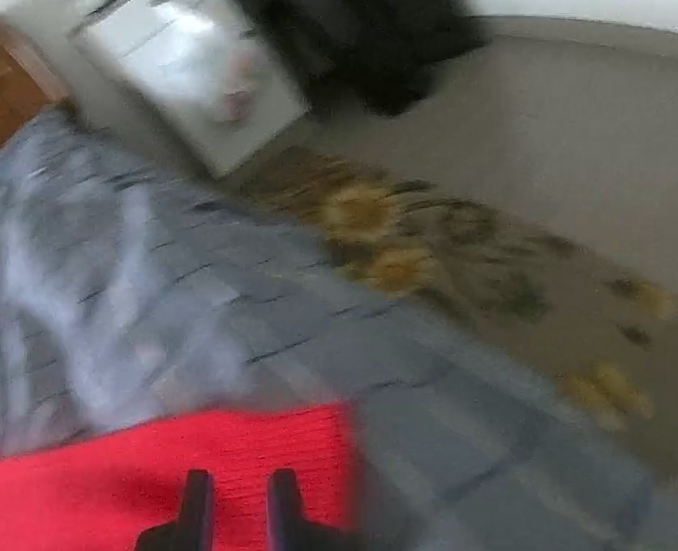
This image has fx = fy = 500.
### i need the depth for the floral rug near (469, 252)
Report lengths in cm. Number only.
97.0

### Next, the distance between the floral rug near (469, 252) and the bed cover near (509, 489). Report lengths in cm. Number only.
86.4

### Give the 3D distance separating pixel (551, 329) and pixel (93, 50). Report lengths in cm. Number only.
157.7

